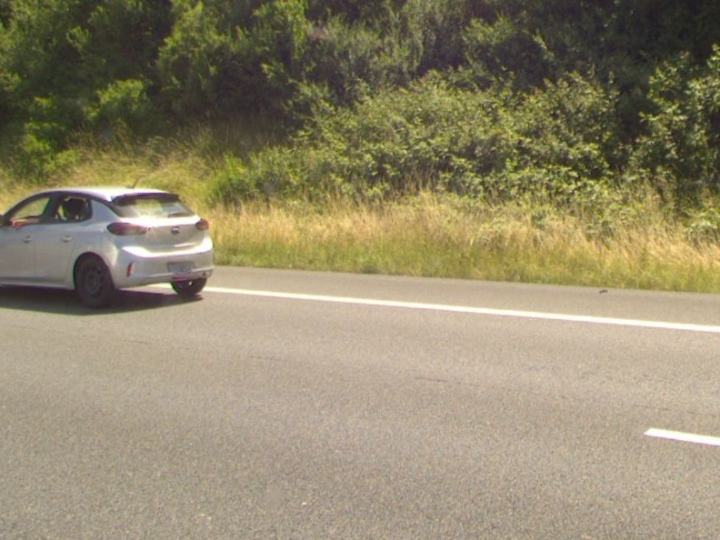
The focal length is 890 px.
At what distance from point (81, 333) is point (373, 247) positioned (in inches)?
287

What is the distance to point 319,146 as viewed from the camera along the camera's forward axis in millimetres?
23848

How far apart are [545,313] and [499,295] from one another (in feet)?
5.73

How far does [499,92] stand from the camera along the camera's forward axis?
2177 centimetres

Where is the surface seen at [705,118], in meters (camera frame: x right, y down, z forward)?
(6.90, -2.88, 17.27)

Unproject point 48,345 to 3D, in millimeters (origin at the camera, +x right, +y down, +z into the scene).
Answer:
(-2923, 660, 8697)

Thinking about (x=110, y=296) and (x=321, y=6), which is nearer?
(x=110, y=296)

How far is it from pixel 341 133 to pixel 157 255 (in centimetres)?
1390

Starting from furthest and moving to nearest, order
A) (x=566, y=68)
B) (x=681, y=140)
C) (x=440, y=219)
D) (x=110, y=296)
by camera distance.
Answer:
(x=566, y=68) > (x=681, y=140) > (x=440, y=219) > (x=110, y=296)

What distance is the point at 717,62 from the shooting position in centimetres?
1785

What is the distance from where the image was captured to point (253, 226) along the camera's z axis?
58.0 feet

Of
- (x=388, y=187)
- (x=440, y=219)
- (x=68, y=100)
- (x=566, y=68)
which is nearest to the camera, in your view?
(x=440, y=219)

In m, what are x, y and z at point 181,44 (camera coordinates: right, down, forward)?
(-5.97, -7.28, 29.69)

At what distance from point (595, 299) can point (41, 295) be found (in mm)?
7446

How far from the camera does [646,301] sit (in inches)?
436

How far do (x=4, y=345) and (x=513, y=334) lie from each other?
15.8 ft

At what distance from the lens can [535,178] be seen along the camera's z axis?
17.9 meters

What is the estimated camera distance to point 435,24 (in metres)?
25.9

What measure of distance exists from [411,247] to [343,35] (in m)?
12.2

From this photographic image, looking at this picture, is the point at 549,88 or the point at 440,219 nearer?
the point at 440,219

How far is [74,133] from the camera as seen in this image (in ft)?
101

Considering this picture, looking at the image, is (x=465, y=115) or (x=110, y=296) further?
(x=465, y=115)

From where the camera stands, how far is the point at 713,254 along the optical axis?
44.5 feet
